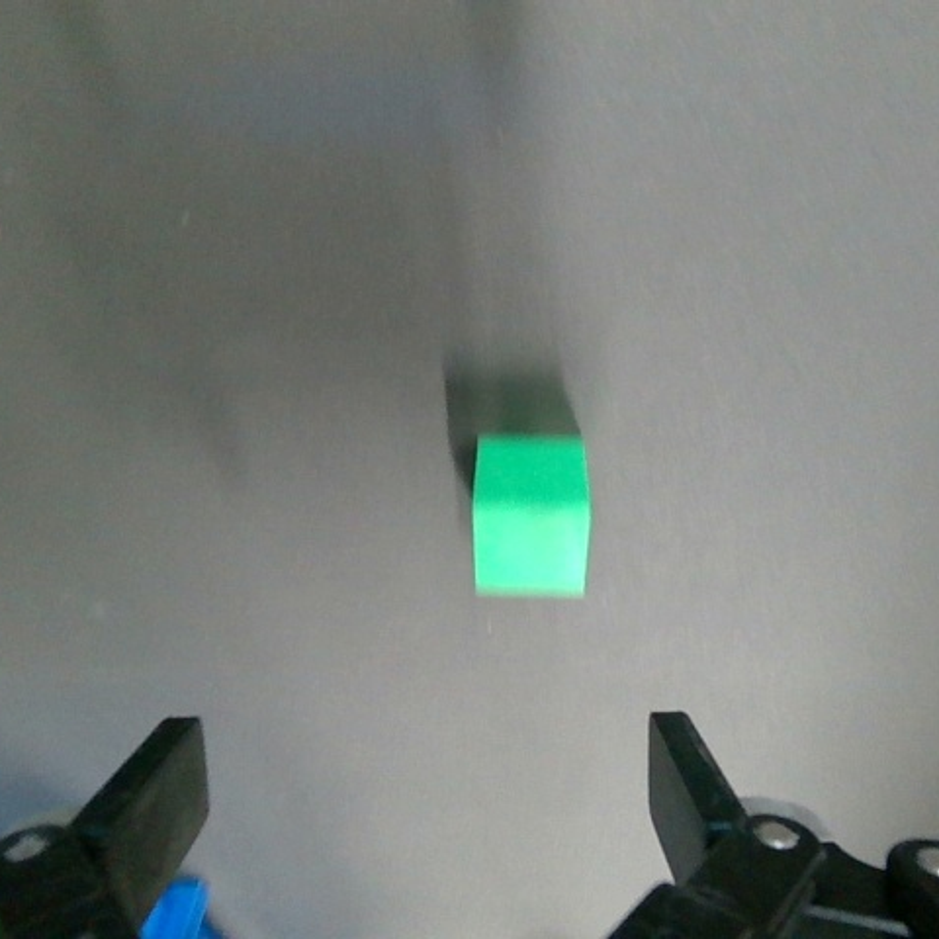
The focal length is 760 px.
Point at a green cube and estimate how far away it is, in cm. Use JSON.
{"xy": [531, 490], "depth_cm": 22.8}
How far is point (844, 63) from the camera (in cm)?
17.2
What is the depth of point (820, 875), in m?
0.099
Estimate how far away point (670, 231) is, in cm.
19.9
